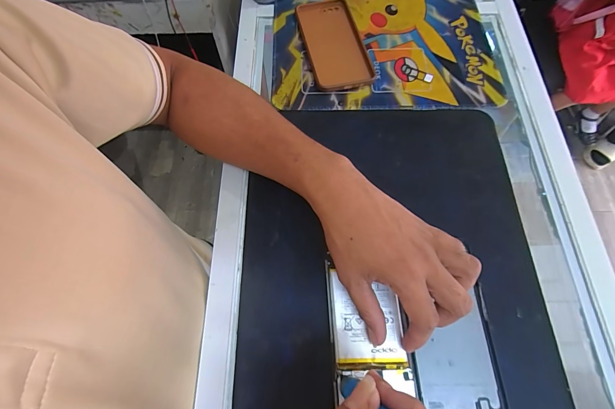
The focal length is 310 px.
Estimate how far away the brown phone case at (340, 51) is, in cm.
43.3
